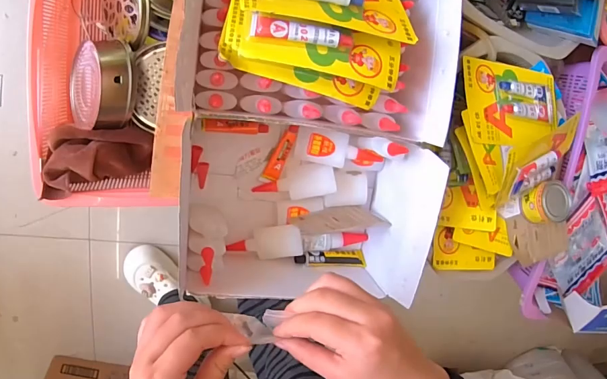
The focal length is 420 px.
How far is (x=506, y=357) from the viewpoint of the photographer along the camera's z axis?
1.442m

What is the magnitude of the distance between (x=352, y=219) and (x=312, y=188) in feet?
0.197

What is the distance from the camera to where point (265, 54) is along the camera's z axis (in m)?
0.339

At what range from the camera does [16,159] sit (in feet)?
2.647

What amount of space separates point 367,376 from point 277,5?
28.8cm

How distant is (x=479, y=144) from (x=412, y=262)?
155mm

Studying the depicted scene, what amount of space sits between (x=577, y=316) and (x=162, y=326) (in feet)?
2.037

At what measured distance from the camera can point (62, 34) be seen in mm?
563

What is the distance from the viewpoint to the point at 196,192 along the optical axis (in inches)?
19.26

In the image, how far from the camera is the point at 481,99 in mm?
439

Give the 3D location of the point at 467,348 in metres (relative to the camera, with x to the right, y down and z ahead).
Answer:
(0.623, 0.550, 1.358)

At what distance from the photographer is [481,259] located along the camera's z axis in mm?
508

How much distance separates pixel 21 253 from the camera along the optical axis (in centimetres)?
86.7

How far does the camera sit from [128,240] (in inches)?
36.53

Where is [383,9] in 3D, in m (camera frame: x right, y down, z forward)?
(0.082, -0.176, 0.371)

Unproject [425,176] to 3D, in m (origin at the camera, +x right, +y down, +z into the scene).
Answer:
(0.135, -0.018, 0.446)
